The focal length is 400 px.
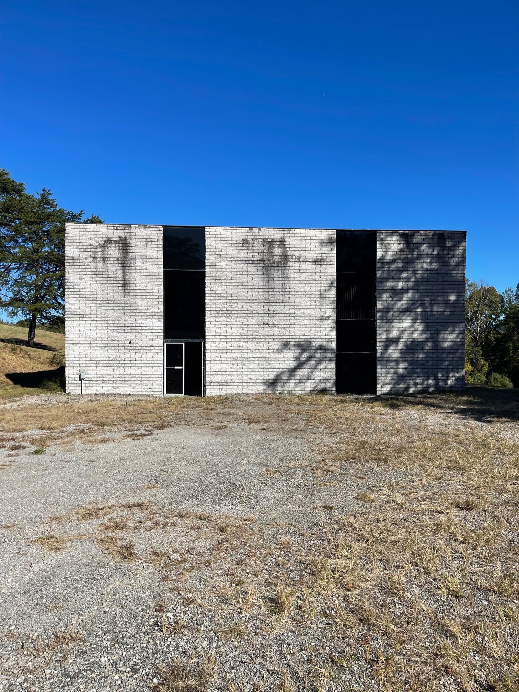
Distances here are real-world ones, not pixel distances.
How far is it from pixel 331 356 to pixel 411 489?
12355 millimetres

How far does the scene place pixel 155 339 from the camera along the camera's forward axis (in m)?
17.2

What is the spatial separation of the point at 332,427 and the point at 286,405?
13.3 feet

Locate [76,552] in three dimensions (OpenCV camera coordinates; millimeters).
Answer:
(-1822, 2054, 3984)

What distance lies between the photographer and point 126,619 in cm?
298

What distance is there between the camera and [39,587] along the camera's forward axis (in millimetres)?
3385

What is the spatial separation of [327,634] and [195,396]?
14.8m

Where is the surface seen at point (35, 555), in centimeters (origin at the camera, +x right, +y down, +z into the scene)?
(-220, 206, 394)

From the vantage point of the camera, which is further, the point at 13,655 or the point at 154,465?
the point at 154,465

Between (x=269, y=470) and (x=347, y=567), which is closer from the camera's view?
(x=347, y=567)

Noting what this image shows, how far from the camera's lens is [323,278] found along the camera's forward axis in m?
18.0

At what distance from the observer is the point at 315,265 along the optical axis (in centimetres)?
1794

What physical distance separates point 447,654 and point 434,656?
0.09 m

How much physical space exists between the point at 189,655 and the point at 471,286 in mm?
60187

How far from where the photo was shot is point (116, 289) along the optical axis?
17156 mm

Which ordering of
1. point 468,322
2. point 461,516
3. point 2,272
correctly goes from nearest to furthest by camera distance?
point 461,516 < point 2,272 < point 468,322

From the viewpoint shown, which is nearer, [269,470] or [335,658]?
[335,658]

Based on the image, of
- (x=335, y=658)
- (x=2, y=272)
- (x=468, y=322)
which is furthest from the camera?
(x=468, y=322)

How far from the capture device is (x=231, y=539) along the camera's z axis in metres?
4.25

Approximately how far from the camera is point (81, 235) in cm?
1714

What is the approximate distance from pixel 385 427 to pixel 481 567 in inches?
275

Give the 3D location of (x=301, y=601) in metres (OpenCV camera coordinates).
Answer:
(0.34, 2.03, 3.18)

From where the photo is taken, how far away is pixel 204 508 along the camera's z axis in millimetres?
5109
